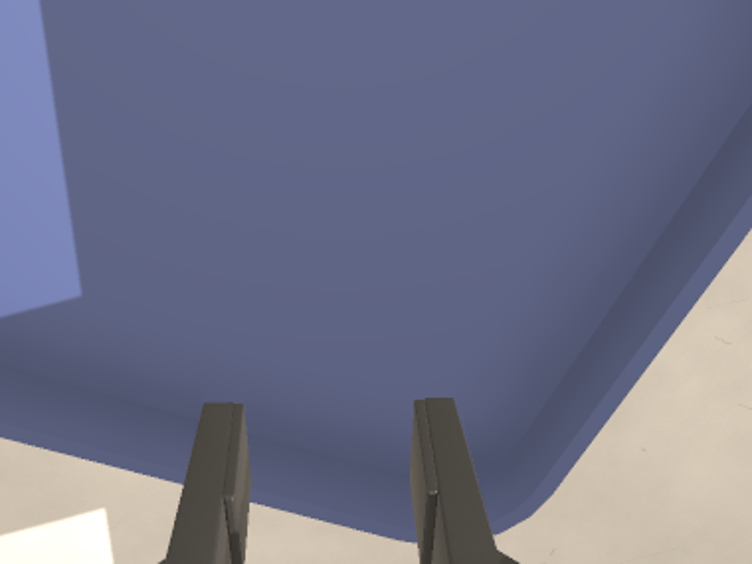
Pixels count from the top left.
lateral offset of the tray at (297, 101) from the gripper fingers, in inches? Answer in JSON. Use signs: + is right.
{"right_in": -0.3}
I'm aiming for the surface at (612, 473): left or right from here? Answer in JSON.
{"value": "right"}
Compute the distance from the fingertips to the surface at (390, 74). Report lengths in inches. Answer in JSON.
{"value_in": 5.6}
